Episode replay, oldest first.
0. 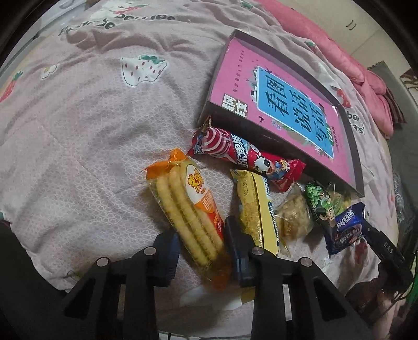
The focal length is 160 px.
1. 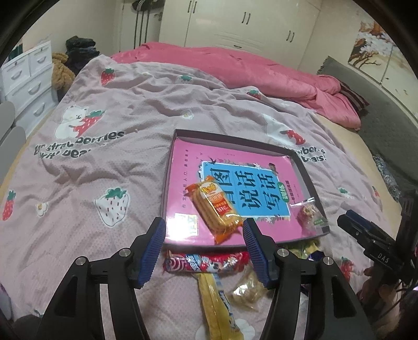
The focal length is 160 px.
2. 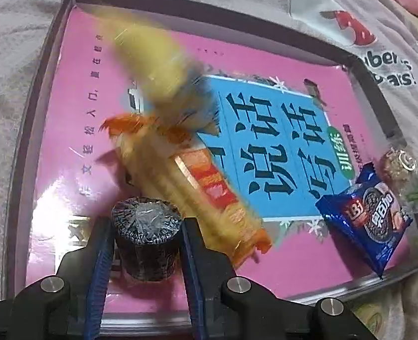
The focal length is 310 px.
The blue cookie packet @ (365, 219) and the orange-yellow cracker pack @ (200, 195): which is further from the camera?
Checking the blue cookie packet @ (365, 219) against the orange-yellow cracker pack @ (200, 195), the farther from the camera turns out to be the blue cookie packet.
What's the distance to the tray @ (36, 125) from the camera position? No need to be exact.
The distance from the camera to the tray @ (36, 125) is 14 cm.
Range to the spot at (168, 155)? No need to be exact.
The depth of the spot at (168, 155) is 15 cm.
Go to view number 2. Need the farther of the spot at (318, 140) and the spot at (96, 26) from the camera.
Given the spot at (318, 140) and the spot at (96, 26), the farther one from the lens is the spot at (318, 140).
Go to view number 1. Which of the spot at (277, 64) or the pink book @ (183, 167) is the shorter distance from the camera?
Between the pink book @ (183, 167) and the spot at (277, 64), the nearer to the camera turns out to be the pink book @ (183, 167).
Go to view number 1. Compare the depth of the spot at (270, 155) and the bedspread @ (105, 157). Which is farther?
Of the spot at (270, 155) and the bedspread @ (105, 157), the one sitting further away is the spot at (270, 155).
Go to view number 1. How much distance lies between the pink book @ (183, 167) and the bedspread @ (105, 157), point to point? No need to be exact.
The actual distance between the pink book @ (183, 167) and the bedspread @ (105, 157) is close to 15 cm.
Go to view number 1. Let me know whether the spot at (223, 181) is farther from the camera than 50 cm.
Nope.
